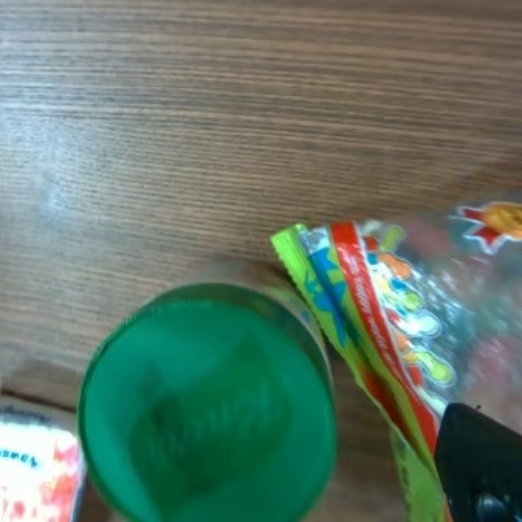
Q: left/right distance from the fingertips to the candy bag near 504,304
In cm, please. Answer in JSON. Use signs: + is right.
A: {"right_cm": 9.6}
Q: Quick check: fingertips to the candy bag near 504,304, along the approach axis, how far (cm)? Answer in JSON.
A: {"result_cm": 6.2}
